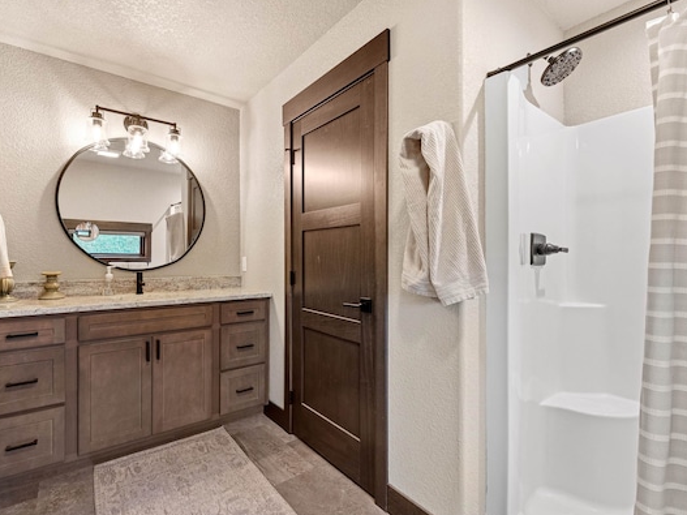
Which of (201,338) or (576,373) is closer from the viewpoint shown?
(576,373)

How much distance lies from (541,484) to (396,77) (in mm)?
1981

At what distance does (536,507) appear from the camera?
5.23 ft

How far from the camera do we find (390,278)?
1676mm

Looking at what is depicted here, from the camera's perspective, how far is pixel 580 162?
2.09 metres

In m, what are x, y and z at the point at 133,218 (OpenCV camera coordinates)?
(-1.53, -0.28, 2.57)

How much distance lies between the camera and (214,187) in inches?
115

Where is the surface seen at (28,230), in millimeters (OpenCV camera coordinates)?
(-2010, -174, 2220)

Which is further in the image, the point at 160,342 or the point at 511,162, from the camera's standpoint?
the point at 160,342

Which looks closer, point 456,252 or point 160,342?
point 456,252

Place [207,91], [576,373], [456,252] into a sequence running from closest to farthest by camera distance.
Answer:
[456,252]
[576,373]
[207,91]

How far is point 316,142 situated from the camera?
215 cm

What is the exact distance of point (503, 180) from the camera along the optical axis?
1446 millimetres

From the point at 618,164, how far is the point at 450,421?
1616 millimetres

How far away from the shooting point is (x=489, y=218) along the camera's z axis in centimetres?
147

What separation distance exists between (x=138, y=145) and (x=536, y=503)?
10.2ft

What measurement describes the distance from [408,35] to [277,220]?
1.40 meters

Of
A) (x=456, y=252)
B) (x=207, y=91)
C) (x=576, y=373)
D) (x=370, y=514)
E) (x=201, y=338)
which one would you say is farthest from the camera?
(x=207, y=91)

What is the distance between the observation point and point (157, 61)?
7.82 feet

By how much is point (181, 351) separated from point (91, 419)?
56 cm

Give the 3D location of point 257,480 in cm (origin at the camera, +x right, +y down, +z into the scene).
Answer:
(-45, 116, 186)

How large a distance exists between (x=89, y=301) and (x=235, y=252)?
1.17 metres

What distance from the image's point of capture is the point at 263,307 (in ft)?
8.55
